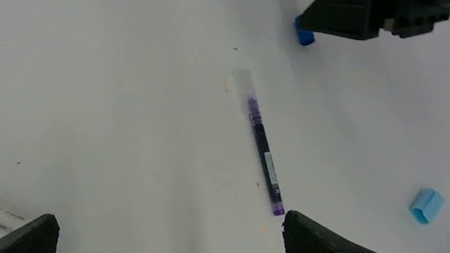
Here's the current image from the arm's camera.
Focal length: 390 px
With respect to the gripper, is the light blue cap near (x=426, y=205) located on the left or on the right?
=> Right
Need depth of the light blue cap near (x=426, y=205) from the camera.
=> 41.2 cm
